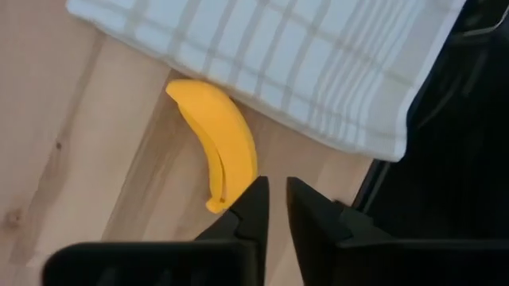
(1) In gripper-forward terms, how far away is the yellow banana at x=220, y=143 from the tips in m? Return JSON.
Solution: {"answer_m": 0.061}
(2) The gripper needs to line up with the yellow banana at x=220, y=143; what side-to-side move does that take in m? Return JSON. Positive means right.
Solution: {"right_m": -0.034}
